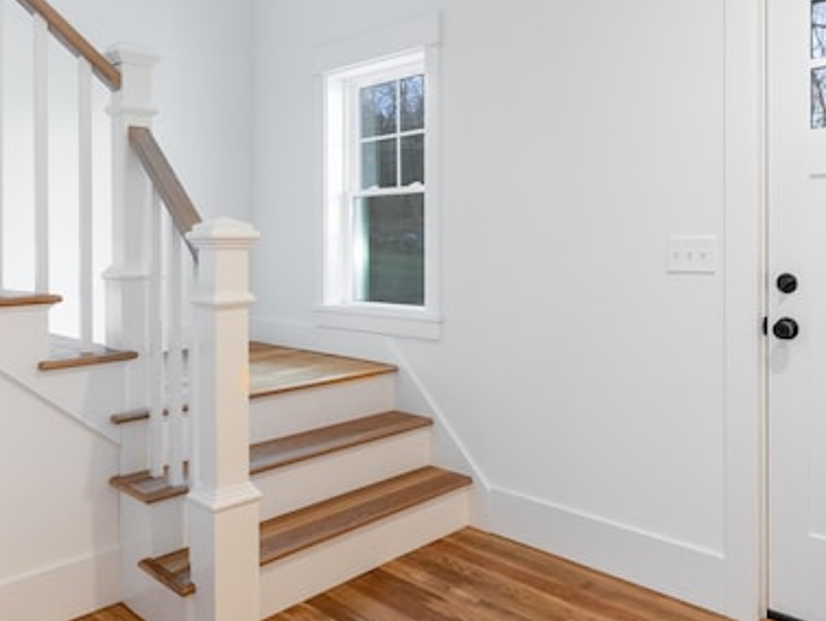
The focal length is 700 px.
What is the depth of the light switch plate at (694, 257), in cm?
227.1
